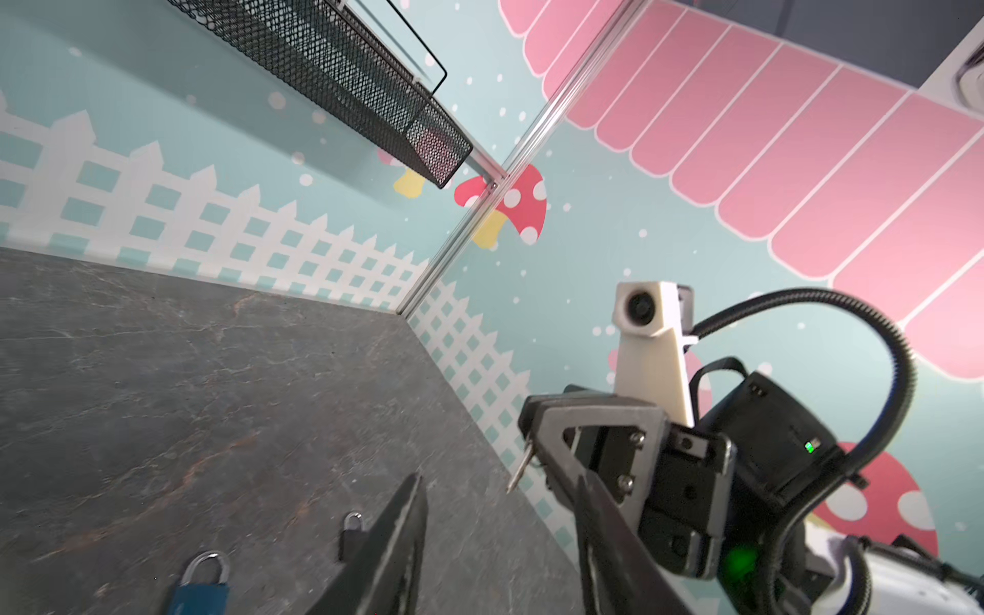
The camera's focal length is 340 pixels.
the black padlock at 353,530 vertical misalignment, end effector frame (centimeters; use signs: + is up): -32.3
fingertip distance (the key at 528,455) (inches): 2.5
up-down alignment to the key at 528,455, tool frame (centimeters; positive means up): -4.1
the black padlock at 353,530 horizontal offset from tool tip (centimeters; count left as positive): +16.7
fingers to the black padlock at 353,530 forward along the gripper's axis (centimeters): 18.6
